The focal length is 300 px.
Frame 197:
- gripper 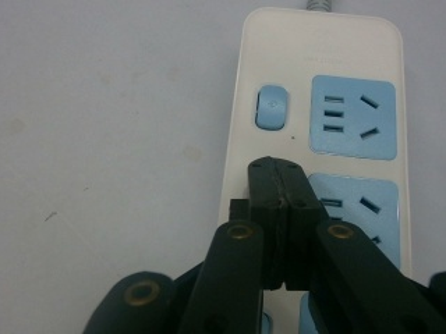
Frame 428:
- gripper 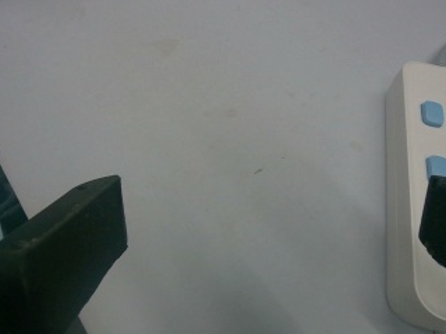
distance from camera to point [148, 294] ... 15.3 centimetres
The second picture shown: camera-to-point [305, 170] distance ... 19.0 centimetres
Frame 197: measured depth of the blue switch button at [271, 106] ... 11.9 centimetres
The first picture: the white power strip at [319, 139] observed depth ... 11.5 centimetres
